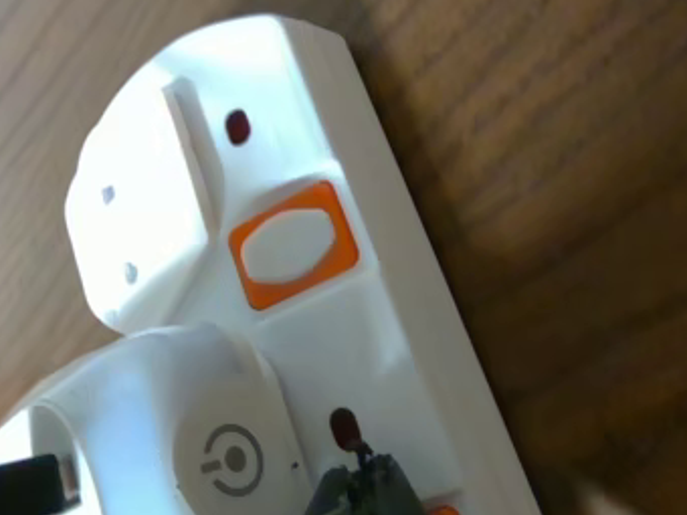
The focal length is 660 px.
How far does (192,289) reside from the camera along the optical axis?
0.397 ft

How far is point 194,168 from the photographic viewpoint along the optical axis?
116 mm

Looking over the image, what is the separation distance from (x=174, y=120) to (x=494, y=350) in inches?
2.73

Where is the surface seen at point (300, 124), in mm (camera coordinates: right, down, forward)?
(-7, -22, 111)

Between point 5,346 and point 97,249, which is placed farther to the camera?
point 5,346

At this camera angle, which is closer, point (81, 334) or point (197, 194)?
point (197, 194)

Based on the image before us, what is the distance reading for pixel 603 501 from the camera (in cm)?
9.9

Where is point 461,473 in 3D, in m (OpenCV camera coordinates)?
(0.017, 0.032, 0.095)

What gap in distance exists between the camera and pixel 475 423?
10.2cm

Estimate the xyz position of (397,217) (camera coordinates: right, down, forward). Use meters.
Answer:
(0.009, -0.007, 0.113)

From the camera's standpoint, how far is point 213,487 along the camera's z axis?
0.08m

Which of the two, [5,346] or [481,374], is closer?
[481,374]

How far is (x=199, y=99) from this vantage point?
0.393ft

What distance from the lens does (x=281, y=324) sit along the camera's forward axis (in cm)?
10.9

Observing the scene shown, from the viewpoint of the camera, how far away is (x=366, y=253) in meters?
0.10

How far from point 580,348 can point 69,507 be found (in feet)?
0.26

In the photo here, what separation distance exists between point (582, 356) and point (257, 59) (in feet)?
0.24

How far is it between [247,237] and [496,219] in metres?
0.04

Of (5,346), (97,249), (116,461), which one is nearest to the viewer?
(116,461)

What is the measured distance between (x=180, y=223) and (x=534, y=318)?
0.210ft

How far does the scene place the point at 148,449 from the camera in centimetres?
8.2

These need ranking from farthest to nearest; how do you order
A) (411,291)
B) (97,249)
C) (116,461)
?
(97,249), (411,291), (116,461)

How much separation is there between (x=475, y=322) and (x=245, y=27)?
0.215ft
